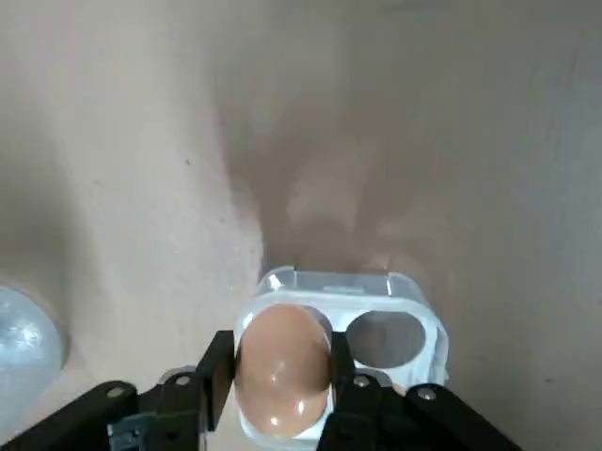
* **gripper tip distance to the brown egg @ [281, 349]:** 1.8cm
